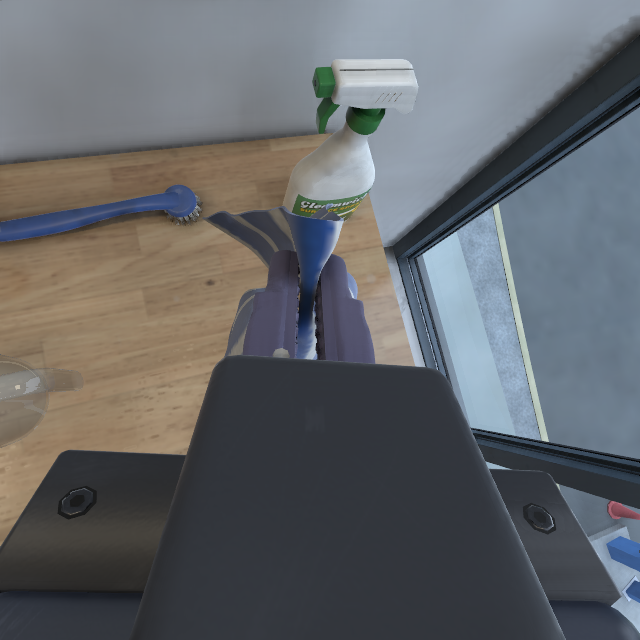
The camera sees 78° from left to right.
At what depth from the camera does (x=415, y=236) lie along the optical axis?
121.7cm

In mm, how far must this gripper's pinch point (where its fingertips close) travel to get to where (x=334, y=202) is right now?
337

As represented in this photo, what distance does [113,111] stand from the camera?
451mm

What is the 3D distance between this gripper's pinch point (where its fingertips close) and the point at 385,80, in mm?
232

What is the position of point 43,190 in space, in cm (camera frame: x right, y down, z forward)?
(-35.1, -16.5, 49.6)

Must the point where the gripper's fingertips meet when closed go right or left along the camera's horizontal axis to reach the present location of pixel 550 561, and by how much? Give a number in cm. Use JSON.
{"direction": "right", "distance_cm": 3.7}

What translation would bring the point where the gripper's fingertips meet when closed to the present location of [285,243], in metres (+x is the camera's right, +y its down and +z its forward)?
(-0.011, -0.016, 0.021)

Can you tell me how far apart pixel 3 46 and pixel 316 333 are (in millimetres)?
428

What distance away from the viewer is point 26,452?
0.45 meters

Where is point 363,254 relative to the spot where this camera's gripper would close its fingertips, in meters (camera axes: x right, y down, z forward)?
(0.070, -0.076, 0.411)

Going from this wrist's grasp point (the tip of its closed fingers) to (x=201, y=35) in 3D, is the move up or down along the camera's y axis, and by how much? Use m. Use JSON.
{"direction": "up", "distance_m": 0.257}

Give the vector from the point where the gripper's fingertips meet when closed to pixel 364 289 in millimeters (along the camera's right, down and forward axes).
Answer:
(70, -23, 403)

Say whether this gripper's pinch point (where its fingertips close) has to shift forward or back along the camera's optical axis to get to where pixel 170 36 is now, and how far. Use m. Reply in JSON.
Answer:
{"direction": "forward", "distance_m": 0.208}

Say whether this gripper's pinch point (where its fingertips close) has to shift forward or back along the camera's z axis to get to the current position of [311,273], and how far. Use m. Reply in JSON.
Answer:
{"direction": "back", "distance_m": 0.031}

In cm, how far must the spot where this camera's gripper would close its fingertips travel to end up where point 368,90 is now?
22.5

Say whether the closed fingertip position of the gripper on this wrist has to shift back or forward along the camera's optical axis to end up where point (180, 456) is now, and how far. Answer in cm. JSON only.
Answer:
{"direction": "back", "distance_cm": 10.5}

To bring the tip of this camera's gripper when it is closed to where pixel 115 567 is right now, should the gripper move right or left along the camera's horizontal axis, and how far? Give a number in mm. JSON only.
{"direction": "left", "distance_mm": 20}

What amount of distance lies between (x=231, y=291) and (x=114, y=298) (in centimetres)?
14.5

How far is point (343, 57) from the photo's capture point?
0.46 metres

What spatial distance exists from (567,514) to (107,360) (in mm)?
518
